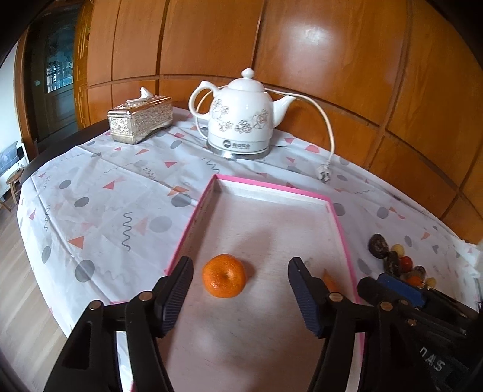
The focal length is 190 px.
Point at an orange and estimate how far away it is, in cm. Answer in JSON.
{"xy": [224, 279], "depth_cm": 15.0}
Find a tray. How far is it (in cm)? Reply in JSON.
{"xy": [273, 191], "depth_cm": 27.9}
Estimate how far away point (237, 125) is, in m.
0.339
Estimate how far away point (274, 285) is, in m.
0.183
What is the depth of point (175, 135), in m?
0.452
